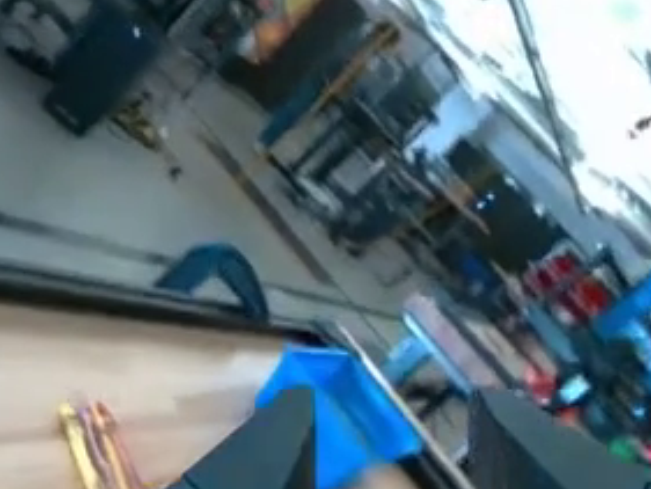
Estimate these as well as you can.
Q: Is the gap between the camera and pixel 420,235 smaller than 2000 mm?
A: no
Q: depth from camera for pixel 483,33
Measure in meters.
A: 5.010 m or so.
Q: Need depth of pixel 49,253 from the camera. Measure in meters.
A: Pixel 49,253 sits about 2.502 m away.
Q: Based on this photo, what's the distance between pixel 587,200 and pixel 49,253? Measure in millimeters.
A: Best guess: 3523 mm.
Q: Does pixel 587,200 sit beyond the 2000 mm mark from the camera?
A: yes
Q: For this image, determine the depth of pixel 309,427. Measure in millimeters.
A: Around 87 mm.
